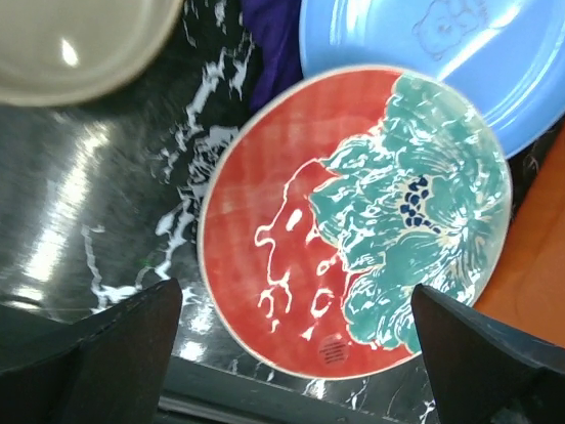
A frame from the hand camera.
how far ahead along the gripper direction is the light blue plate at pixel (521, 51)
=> ~19.7 centimetres.
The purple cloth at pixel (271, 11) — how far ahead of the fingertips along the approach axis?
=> ~17.1 centimetres.
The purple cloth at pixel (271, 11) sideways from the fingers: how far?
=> 1.8 centimetres left.
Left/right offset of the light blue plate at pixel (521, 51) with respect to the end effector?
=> 15.2 centimetres right.
